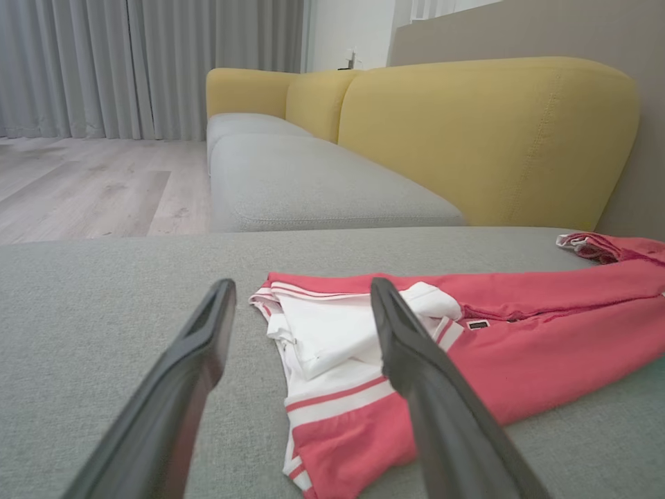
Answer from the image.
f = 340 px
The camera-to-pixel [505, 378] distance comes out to 0.24 m.
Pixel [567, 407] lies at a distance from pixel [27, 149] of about 3.52 m.
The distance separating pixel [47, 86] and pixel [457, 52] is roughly 3.47 m.
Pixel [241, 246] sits 0.41 m from the camera.
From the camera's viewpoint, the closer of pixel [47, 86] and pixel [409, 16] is pixel [409, 16].
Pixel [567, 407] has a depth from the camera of 0.24 m.
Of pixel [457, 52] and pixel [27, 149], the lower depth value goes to pixel [457, 52].
